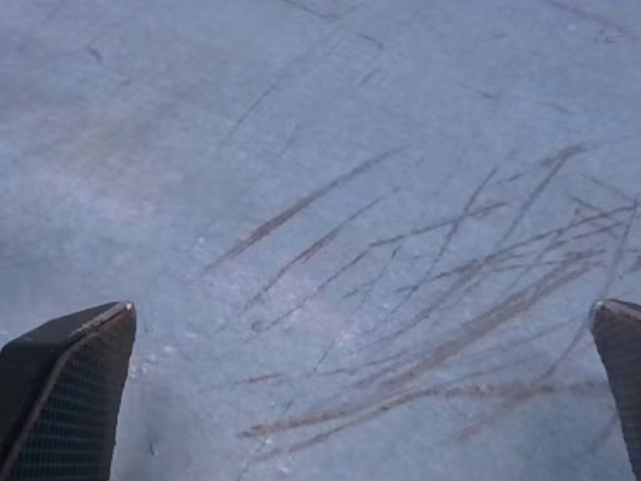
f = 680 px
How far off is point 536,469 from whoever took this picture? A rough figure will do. Around 109 mm.
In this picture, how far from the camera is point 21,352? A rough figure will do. Maybe 75 mm.
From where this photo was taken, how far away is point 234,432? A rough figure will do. Somewhere near 113 mm.
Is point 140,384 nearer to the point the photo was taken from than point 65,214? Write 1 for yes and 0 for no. 1
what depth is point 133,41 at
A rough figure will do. Close to 195 mm.
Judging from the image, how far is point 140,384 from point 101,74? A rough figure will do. The distance is about 101 mm.
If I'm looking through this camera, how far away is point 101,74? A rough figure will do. It's roughly 184 mm from the lens.
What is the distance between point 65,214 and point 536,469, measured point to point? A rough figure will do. It's about 107 mm.
